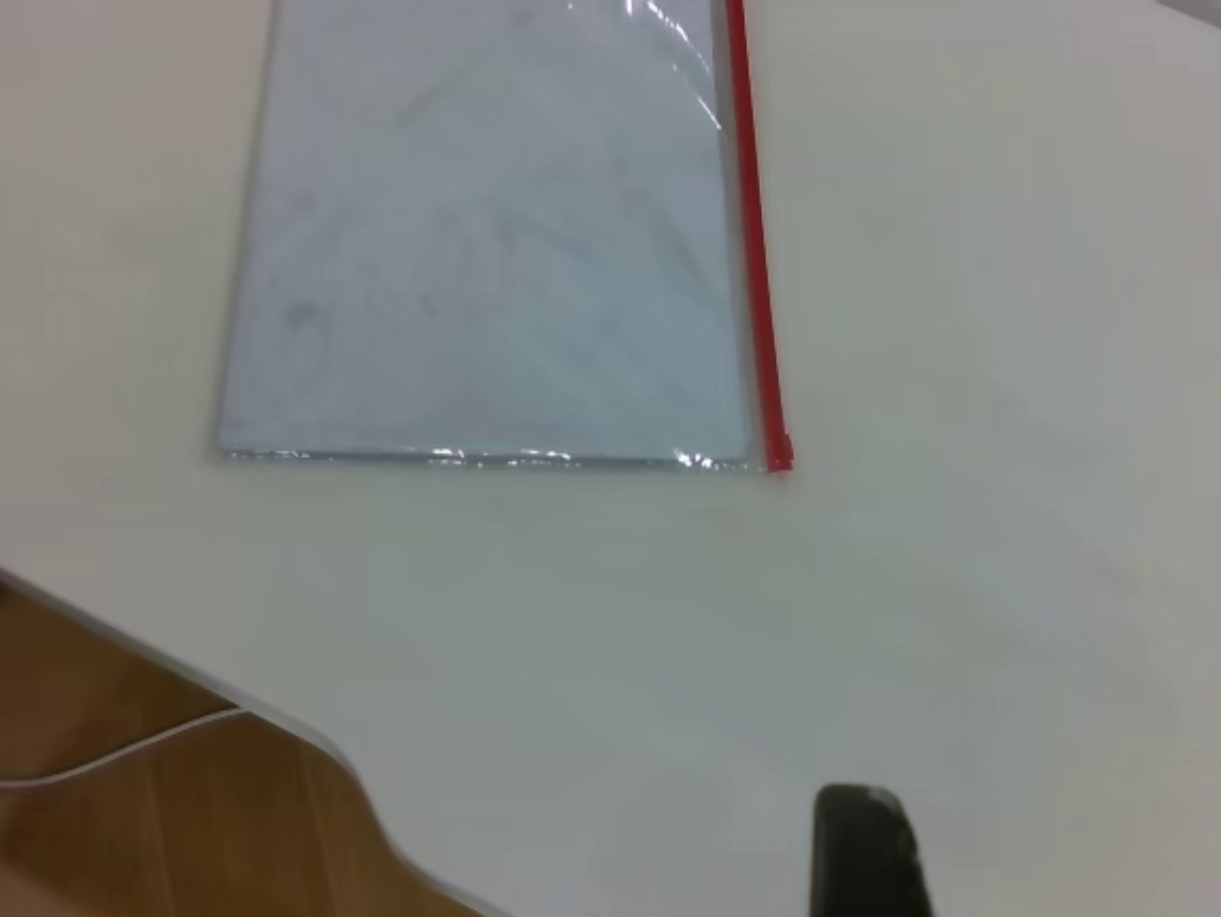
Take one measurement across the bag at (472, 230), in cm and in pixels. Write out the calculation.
Real span ≈ 22.9 cm
Edges: (246, 225), (762, 237)
Span in the image = √((762 − 246)² + (237 − 225)²) = 516 px
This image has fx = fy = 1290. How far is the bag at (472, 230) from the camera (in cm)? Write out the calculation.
Depth = focal length × real span / span in the image = 1290 × 22.9 / 516 = 57.2 cm
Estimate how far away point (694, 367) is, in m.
0.556
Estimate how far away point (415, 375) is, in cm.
54.0
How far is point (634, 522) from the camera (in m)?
0.519
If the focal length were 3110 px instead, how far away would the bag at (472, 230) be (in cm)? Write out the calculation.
Depth = focal length × real span / span in the image = 3110 × 22.9 / 516 = 138.0 cm
